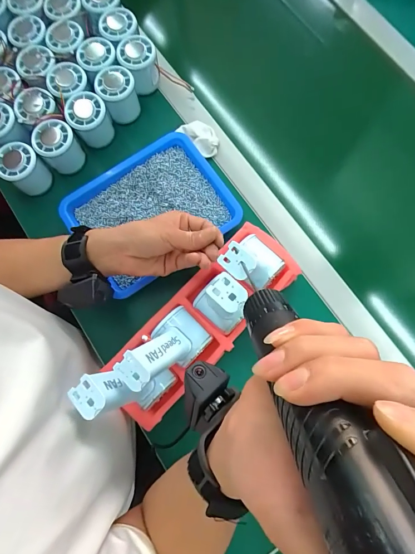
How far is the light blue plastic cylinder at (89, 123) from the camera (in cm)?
48.2
